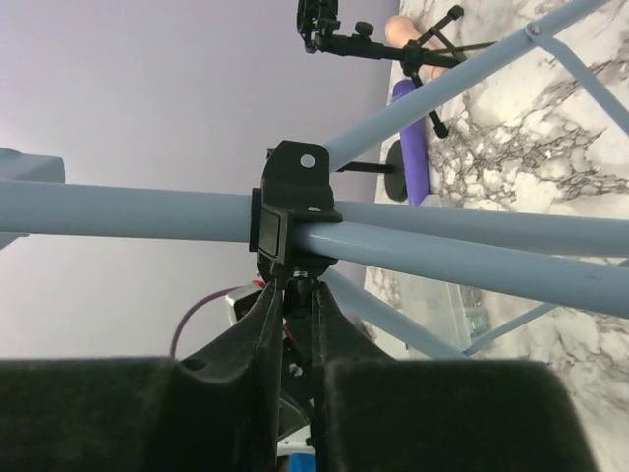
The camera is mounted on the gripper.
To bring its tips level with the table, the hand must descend 25.5 cm.
